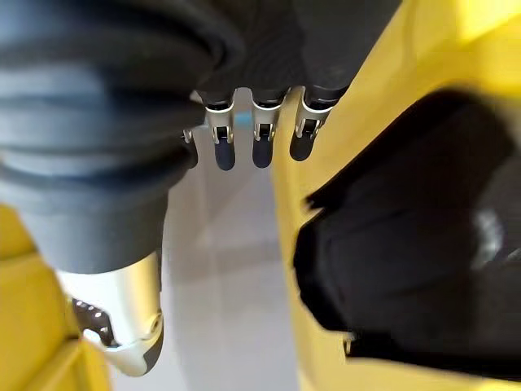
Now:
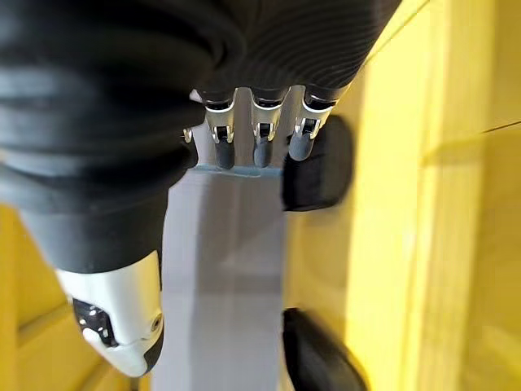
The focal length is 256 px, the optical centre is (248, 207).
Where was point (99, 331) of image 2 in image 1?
on the gripper
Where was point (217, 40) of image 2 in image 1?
on the gripper
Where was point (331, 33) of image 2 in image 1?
on the gripper
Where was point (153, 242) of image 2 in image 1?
on the gripper
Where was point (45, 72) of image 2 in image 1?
on the gripper
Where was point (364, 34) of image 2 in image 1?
on the gripper
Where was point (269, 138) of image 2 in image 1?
on the gripper
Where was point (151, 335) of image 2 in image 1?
on the gripper
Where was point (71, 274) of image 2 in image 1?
on the gripper
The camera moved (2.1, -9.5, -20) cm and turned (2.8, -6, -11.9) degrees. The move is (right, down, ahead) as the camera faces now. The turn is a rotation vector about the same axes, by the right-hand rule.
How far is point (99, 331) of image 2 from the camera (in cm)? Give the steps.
In image 1: it moves with the camera, so can't triangulate
Depth: about 7.7 cm
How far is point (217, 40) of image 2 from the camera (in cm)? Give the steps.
In image 1: it moves with the camera, so can't triangulate
Depth: about 5.5 cm
